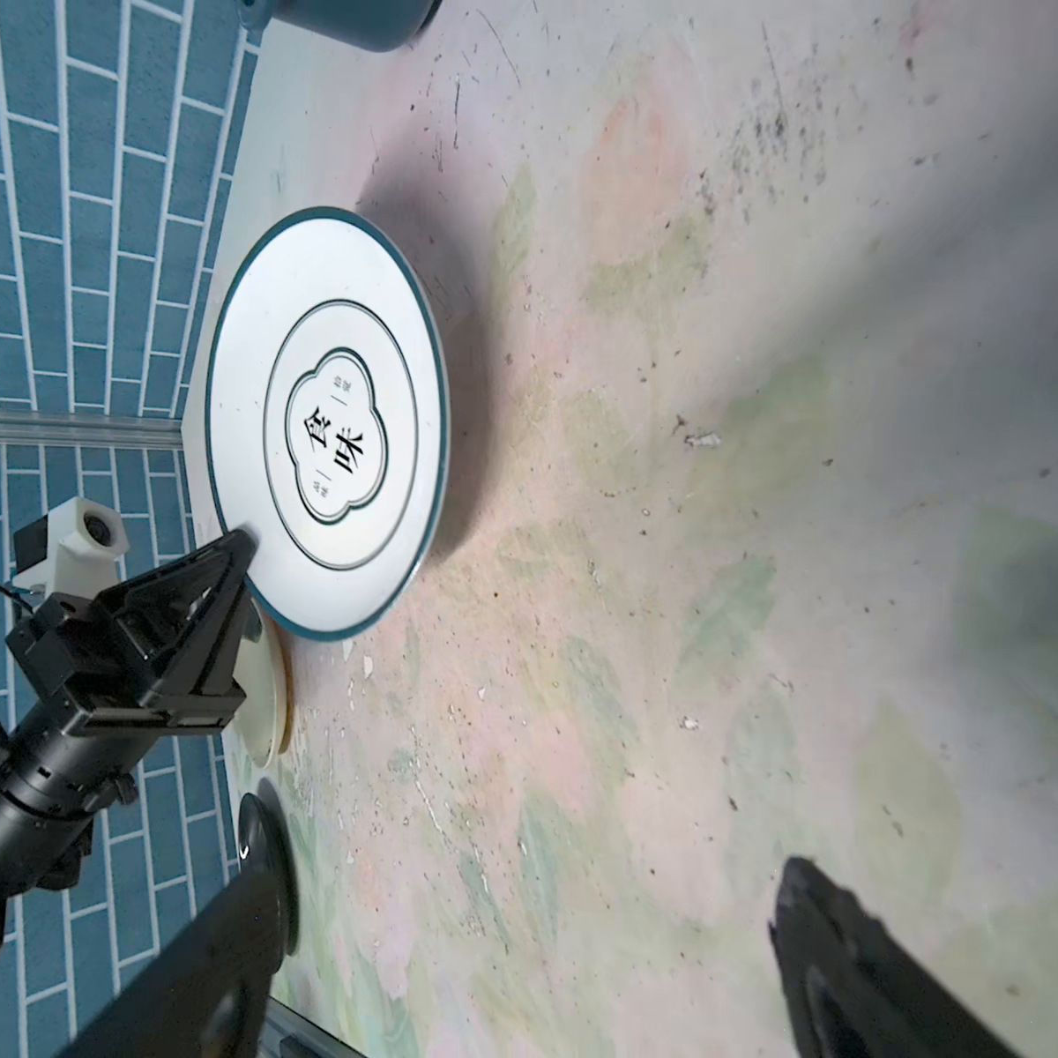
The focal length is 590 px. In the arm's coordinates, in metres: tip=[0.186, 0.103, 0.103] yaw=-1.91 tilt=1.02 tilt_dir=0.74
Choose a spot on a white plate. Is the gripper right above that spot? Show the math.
White plate: pixel (328, 421)
Going straight down, the gripper lands at: (819, 754)
Gap right in the picture ≈ -0.203 m
Gap up in the picture ≈ 0.097 m
Picture right, in the arm's axes = (cos(yaw), sin(yaw)) = (cos(-1.91), sin(-1.91)) = (-0.333, -0.943)
Picture up, in the arm's axes = (-sin(yaw), cos(yaw)) = (0.943, -0.333)
Move = gap right × picture right + gap up × picture up = -0.203 × (-0.333, -0.943) + 0.097 × (0.943, -0.333) = (0.159, 0.159) m
New position = tip + move = (0.186, 0.103) + (0.159, 0.159) = (0.345, 0.262) m
Length of the move = √(0.159² + 0.159²) = 0.225 m
Lined up (within 0.02 m)? 0.225 ≥ 0.02, so no
